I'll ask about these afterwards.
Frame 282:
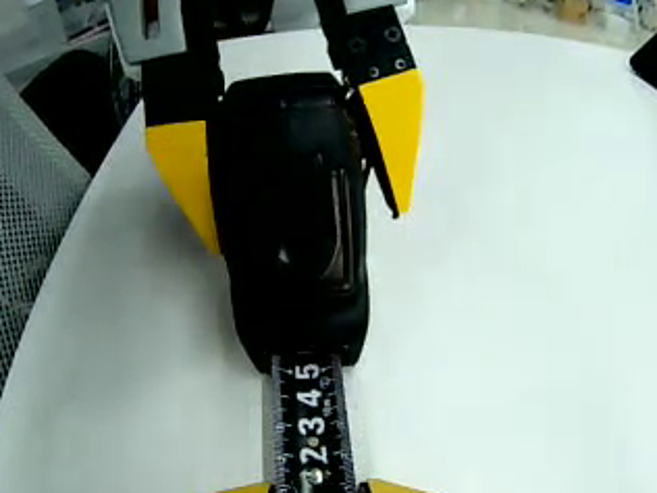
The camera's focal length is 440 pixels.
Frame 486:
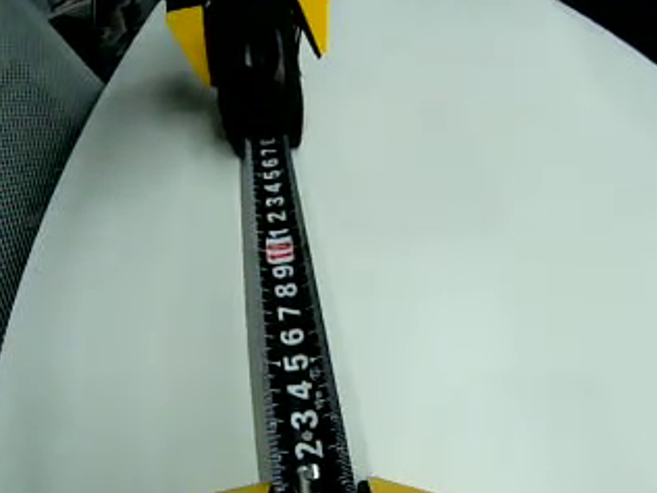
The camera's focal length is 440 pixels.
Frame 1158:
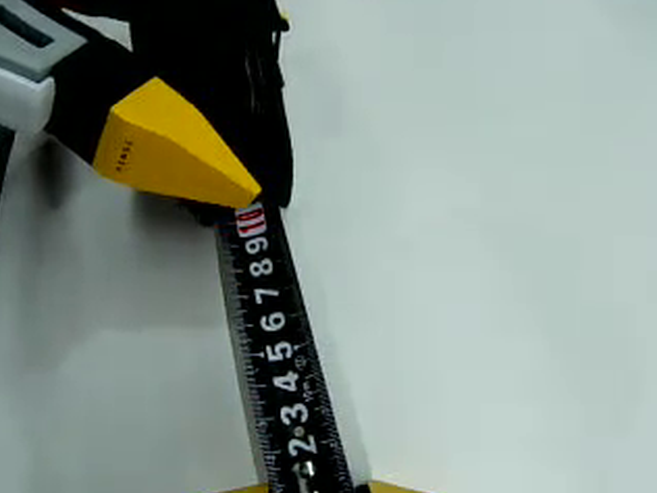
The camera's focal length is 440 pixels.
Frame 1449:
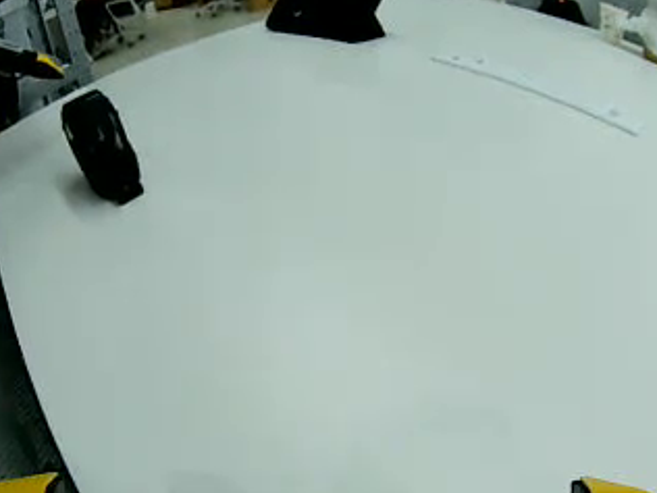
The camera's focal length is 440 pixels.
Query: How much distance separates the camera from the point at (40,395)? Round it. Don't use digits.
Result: twenty-one centimetres
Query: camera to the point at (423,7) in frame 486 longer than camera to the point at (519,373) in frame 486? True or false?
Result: true
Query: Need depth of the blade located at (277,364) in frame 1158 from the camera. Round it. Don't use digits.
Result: twelve centimetres
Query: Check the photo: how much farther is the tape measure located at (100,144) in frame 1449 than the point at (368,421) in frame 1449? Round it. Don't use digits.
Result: fourteen centimetres
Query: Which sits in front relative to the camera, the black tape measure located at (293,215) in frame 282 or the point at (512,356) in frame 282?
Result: the black tape measure located at (293,215) in frame 282
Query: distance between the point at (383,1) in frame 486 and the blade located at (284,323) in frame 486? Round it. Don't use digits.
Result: thirty-nine centimetres
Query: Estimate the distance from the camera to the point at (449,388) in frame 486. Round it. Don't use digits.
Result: fifteen centimetres
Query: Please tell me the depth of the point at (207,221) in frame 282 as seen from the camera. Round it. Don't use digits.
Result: fourteen centimetres
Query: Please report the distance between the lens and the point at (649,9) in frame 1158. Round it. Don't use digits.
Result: twenty-four centimetres
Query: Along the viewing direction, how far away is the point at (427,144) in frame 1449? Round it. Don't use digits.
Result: thirty-seven centimetres
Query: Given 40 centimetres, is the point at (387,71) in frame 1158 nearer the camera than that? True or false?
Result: true
